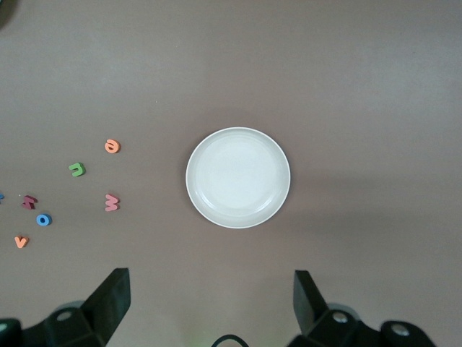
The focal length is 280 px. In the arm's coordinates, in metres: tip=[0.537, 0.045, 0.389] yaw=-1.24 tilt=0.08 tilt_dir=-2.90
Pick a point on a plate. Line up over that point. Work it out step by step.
Plate: pixel (238, 171)
Going straight down, the gripper lands at: (226, 165)
Error right in the picture: about 0.023 m
Error up in the picture: about -0.011 m
Picture right, in the arm's axes = (cos(yaw), sin(yaw)) = (cos(-1.24), sin(-1.24)) = (0.325, -0.946)
Picture up, in the arm's axes = (-sin(yaw), cos(yaw)) = (0.946, 0.325)
Move = error right * picture right + error up * picture up = 0.023 * (0.325, -0.946) + (-0.011) * (0.946, 0.325) = (-0.003, -0.025) m
Goal = tip + move = (0.537, 0.045) + (-0.003, -0.025) = (0.534, 0.020) m
Length of the move = sqrt((-0.003)^2 + (-0.025)^2) = 0.025 m
Lined up to begin with (within 0.02 m)? 0.025 >= 0.02, so no
